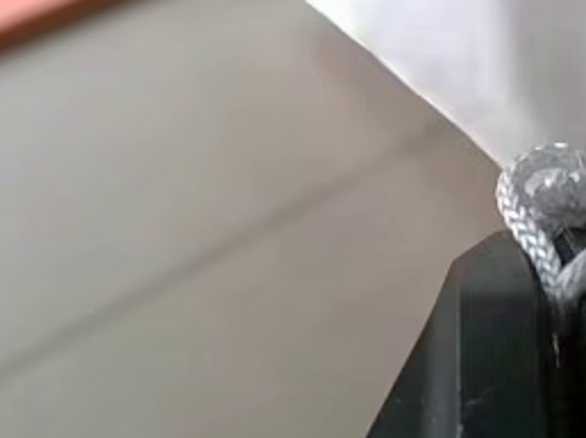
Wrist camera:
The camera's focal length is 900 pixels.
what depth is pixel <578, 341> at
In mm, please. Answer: 71 millimetres
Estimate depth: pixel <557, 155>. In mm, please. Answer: 95 millimetres
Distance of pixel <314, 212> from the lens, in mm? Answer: 250 millimetres
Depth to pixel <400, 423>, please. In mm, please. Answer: 67 millimetres
